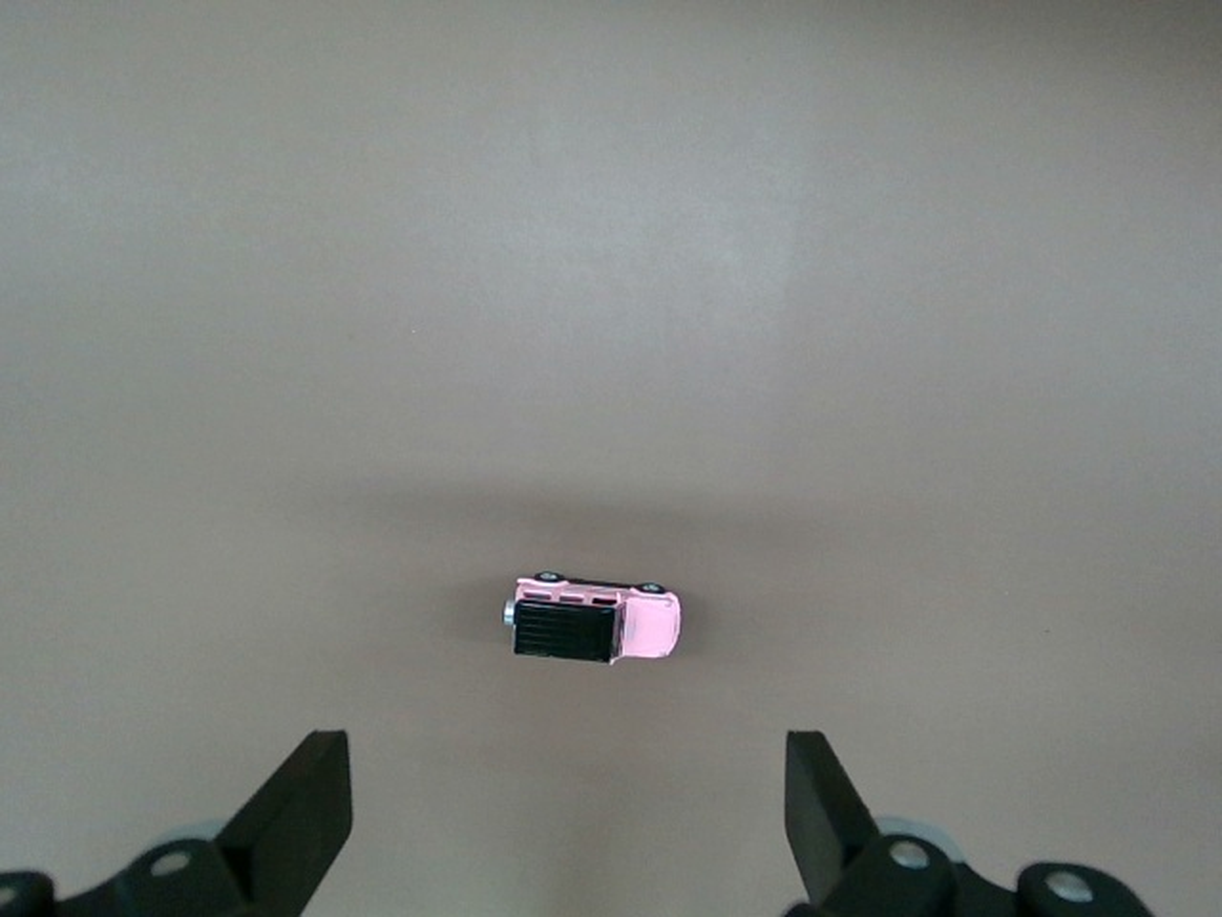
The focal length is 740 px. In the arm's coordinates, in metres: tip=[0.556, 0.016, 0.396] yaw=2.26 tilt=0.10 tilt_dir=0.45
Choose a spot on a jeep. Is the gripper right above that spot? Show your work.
Jeep: pixel (592, 621)
Going straight down, the gripper lands at: (616, 449)
Error right in the image ≈ -0.019 m
Error up in the image ≈ -0.117 m
Image right, in the arm's axes = (cos(yaw), sin(yaw)) = (cos(2.26), sin(2.26)) = (-0.636, 0.772)
Image up, in the arm's axes = (-sin(yaw), cos(yaw)) = (-0.772, -0.636)
Move = error right × image right + error up × image up = -0.019 × (-0.636, 0.772) + (-0.117) × (-0.772, -0.636) = (0.102, 0.060) m
New position = tip + move = (0.556, 0.016) + (0.102, 0.060) = (0.658, 0.076) m
Distance to move = √(0.102² + 0.060²) = 0.118 m
Lined up (within 0.02 m)? 0.118 ≥ 0.02, so no
